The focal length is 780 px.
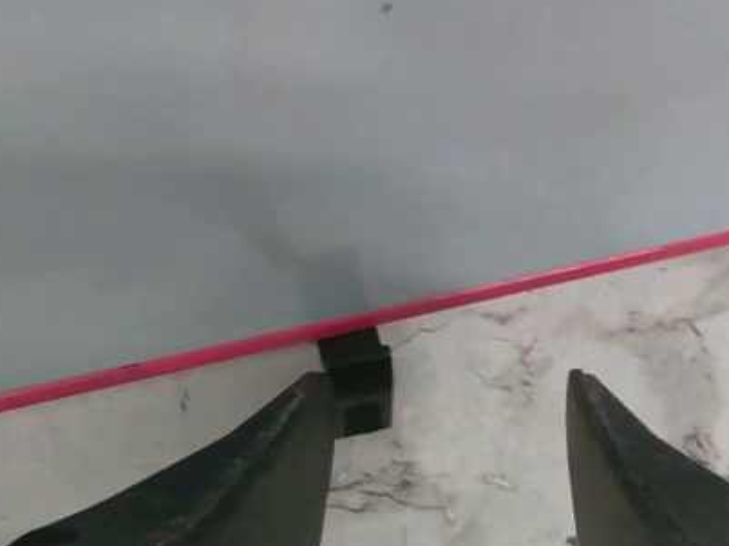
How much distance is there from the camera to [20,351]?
0.147 metres

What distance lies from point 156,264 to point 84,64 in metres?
0.044

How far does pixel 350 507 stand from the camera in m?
0.197

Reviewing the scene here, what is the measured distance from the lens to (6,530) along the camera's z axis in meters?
0.182

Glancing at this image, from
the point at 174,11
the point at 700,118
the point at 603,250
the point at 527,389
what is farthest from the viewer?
the point at 527,389

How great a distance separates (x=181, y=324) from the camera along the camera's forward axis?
150 millimetres

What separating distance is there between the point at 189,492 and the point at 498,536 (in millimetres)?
137

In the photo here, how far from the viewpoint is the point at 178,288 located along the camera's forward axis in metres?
0.141

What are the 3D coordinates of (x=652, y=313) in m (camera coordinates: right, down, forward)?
(0.080, 0.011, 0.209)

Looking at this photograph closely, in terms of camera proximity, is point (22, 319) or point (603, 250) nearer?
point (22, 319)

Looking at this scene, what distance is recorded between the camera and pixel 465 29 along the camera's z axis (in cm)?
10.3

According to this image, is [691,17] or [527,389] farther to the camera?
[527,389]

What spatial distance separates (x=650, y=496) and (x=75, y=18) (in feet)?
0.265

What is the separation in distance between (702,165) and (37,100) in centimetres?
11.6

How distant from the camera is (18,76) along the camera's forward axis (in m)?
0.096

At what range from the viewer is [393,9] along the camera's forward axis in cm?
9.8

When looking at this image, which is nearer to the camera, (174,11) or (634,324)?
(174,11)

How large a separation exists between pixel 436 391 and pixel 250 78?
0.115 metres

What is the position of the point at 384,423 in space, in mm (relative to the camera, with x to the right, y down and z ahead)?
(5, 33, 172)

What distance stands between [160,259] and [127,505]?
0.173ft

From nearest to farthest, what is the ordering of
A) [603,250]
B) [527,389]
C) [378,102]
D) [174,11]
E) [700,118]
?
[174,11] → [378,102] → [700,118] → [603,250] → [527,389]

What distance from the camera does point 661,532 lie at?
0.231ft

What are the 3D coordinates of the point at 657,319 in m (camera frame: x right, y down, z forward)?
(0.082, 0.013, 0.210)
